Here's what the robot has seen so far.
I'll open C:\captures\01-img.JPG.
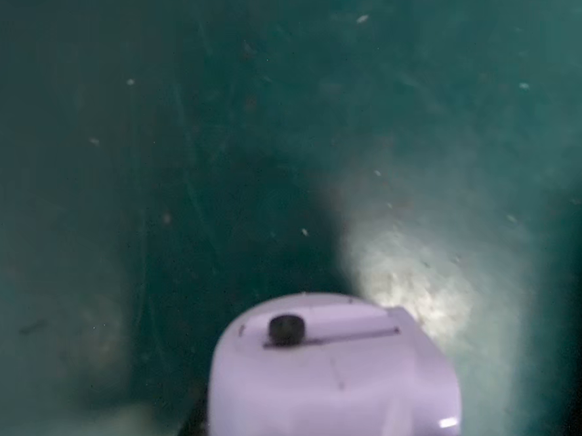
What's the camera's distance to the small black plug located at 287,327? 78 mm
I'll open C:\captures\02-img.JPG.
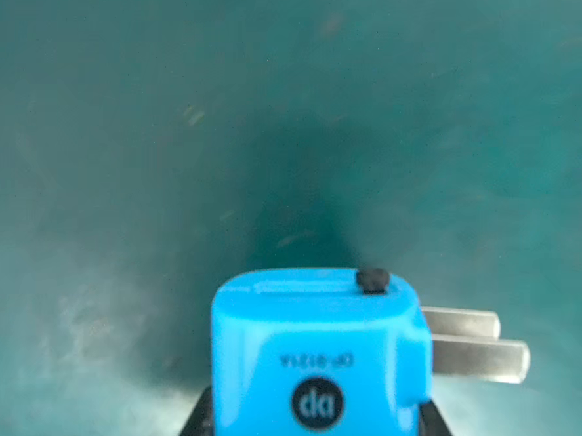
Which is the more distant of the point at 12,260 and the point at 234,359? The point at 12,260
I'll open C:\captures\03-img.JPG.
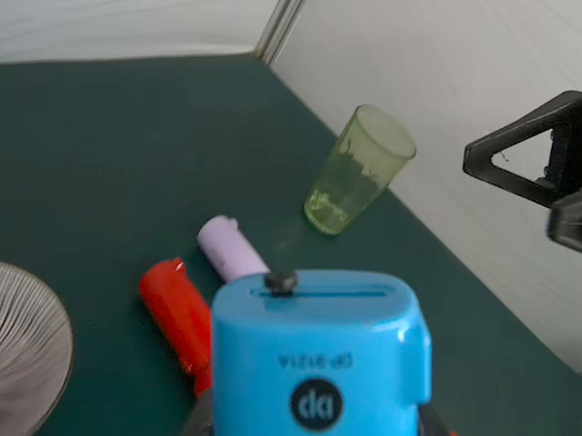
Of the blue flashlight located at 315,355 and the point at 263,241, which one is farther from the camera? The point at 263,241
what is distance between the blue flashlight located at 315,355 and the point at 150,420 293 mm
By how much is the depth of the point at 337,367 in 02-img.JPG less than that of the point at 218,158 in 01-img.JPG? 23 mm
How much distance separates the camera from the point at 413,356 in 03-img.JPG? 73 mm
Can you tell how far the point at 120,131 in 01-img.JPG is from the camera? 90 mm
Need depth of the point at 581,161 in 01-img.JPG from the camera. 107 mm
